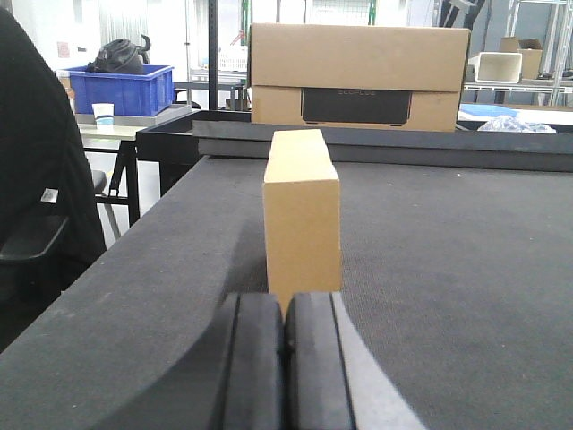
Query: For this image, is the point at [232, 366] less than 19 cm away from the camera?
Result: yes
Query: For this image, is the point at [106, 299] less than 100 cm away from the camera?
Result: yes
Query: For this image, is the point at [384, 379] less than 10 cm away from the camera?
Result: yes
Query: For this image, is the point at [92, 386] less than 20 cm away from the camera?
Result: no
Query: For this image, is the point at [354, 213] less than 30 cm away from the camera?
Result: no
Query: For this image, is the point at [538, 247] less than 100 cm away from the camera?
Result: yes
